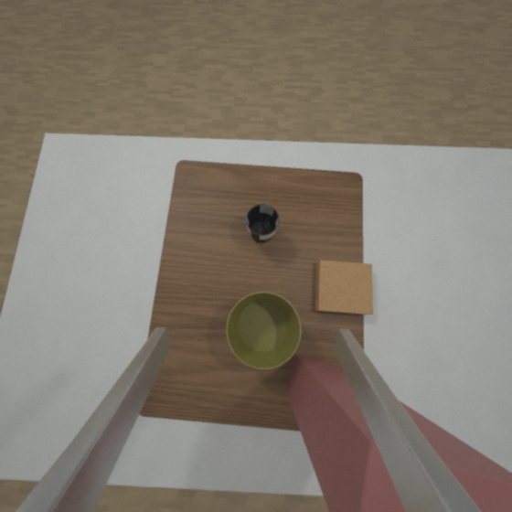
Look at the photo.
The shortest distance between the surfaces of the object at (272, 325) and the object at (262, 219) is 7.9 centimetres.
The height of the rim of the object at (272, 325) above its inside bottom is 6.9 centimetres.
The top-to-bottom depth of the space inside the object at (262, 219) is 5.4 centimetres.
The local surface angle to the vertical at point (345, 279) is 90 degrees.
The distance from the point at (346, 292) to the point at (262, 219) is 17.3 centimetres.
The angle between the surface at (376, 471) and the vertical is 90 degrees.
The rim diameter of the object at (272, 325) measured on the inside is 9.2 centimetres.
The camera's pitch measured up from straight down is 12 degrees.
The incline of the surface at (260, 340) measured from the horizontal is 0 degrees.
